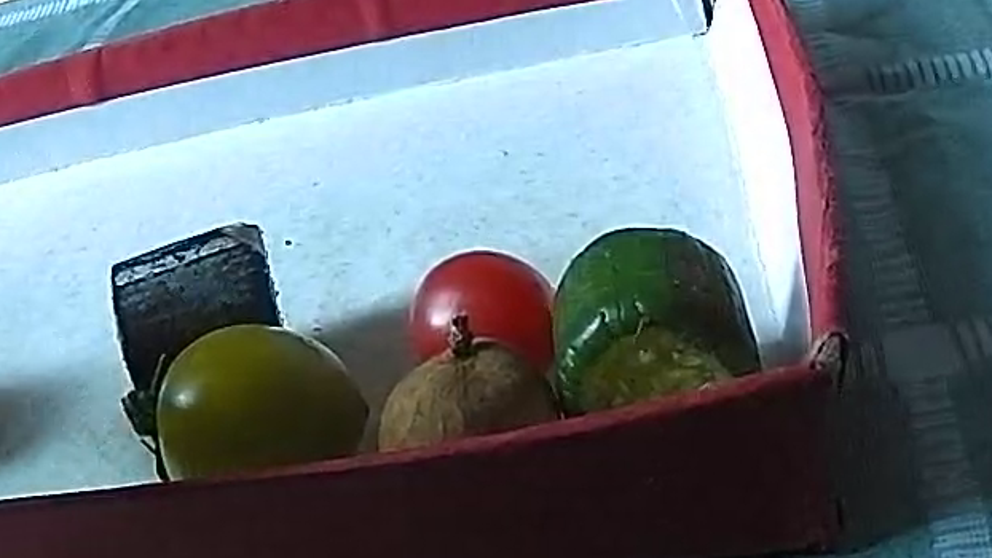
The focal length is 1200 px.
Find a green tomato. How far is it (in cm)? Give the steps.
Location: (252, 397)
Opposite edges: (154, 411), (352, 382)
Span in the image = sqrt((352 - 154)^2 + (411 - 382)^2) = 200 px
Physical span: about 3.3 cm
Depth = focal length * physical span / span in the image = 1200 * 3.3 / 200 = 19.8 cm
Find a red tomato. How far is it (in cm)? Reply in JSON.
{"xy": [492, 289], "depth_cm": 20.5}
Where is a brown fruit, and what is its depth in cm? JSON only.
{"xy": [474, 389], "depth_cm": 18.0}
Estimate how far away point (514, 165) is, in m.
0.280
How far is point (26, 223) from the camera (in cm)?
33.4
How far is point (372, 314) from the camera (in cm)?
24.9
